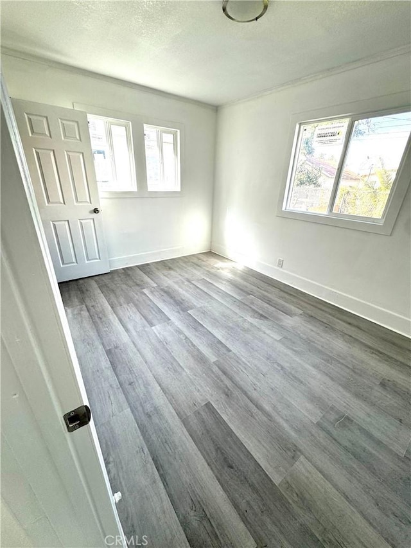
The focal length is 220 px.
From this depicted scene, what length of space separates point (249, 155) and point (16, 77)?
113 inches

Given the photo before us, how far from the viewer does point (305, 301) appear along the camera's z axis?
279 centimetres

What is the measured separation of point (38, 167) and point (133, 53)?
1596 mm

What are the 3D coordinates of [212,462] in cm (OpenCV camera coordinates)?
(4, 102, 119)

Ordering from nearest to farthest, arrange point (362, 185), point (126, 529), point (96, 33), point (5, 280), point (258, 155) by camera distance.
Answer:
point (5, 280)
point (126, 529)
point (96, 33)
point (362, 185)
point (258, 155)

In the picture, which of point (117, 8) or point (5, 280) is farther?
point (117, 8)

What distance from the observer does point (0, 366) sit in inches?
13.1

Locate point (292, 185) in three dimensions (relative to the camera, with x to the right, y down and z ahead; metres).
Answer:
(1.18, -1.20, 2.97)

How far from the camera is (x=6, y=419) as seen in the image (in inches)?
14.0

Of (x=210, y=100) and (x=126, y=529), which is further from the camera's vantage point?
(x=210, y=100)

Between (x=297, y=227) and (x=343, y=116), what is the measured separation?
124 cm

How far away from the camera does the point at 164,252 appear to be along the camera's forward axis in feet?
12.9

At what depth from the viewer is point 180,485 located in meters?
1.10

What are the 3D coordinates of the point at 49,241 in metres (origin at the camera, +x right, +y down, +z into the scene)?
(-1.99, -0.41, 2.80)

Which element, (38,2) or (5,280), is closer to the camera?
(5,280)

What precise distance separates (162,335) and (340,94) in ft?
10.1

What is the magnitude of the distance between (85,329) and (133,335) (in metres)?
0.49

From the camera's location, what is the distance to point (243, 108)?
10.7 feet

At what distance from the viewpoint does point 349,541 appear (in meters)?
0.95

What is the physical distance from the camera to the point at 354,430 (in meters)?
1.38

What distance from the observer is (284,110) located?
2.78 m

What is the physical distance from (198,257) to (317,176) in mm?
2283

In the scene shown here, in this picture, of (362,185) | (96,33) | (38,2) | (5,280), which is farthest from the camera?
(362,185)
